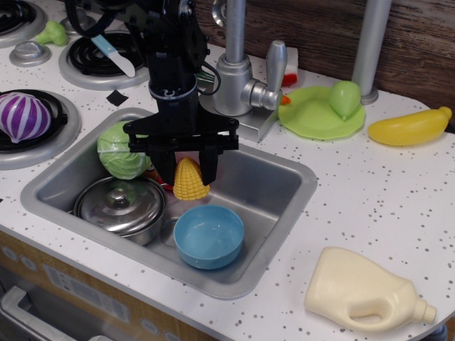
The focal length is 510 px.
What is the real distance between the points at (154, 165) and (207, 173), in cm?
4.9
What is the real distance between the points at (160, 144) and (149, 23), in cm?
13.8
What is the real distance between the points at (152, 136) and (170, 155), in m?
0.039
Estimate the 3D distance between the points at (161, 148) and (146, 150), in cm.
1.9
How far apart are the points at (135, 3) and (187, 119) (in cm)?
13.5
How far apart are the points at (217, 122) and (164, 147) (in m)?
0.054
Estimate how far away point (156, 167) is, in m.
0.466
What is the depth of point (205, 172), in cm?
46.9
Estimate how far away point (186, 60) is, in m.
0.388
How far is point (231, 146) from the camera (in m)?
0.455
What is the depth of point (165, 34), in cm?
35.7
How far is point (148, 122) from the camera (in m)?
0.448
